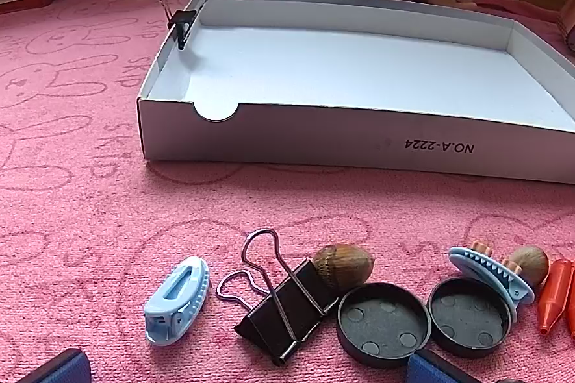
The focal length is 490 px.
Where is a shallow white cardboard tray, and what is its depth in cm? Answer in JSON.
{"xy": [277, 77], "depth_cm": 31.3}
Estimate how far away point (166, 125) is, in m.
0.22
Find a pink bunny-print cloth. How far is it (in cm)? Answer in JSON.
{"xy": [6, 226], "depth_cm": 20.5}
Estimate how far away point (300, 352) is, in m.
0.16
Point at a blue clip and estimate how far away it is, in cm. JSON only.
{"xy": [173, 309], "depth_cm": 15.4}
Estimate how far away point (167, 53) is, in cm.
28.0
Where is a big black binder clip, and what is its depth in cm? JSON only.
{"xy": [292, 309], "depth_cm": 16.2}
